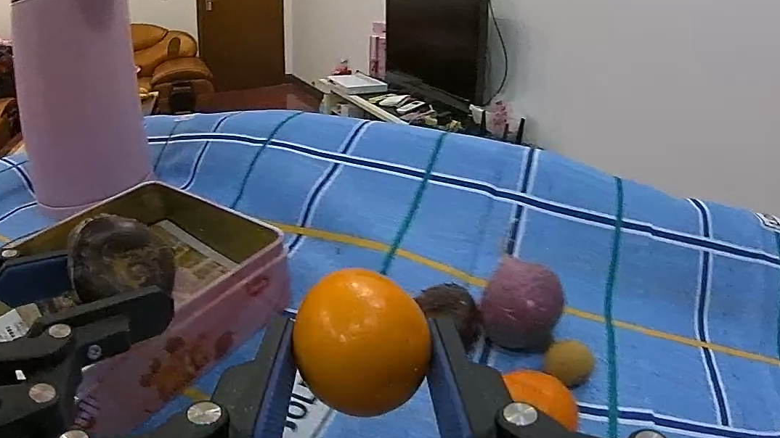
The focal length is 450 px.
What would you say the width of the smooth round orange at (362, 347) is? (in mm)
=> 35 mm
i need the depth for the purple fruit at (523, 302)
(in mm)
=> 218 mm
